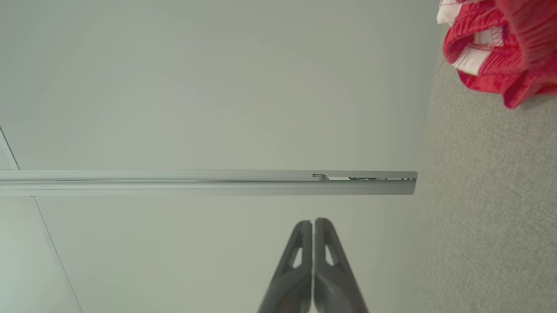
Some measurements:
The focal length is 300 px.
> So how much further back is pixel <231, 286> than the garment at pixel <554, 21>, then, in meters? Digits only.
0.772
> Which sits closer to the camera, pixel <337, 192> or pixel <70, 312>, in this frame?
pixel <337, 192>
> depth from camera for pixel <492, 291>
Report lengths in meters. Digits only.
0.189
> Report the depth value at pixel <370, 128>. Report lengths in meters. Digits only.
0.689
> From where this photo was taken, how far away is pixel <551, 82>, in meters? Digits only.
0.143
